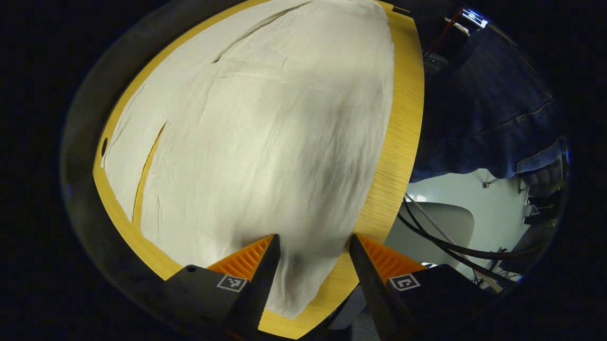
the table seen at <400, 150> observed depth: 14 cm
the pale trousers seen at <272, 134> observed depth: 15 cm
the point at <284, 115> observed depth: 15 cm
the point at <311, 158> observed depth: 14 cm
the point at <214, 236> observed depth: 15 cm
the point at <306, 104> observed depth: 15 cm
